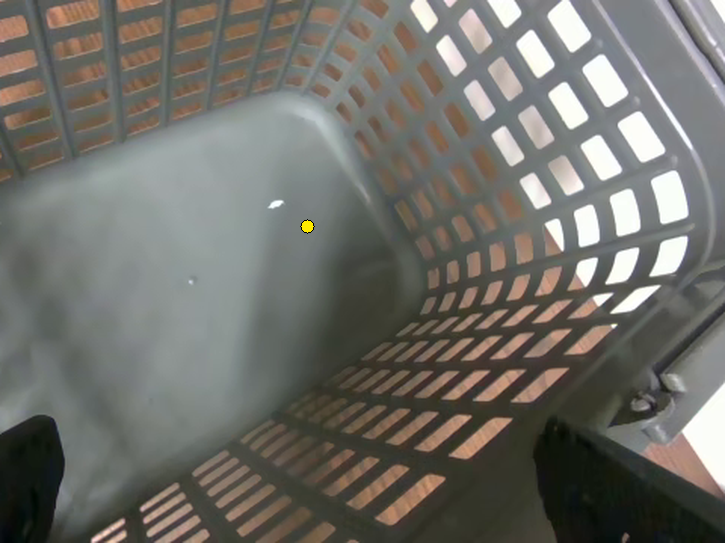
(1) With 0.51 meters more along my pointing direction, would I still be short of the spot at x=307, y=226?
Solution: no
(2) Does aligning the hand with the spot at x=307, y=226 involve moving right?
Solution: yes
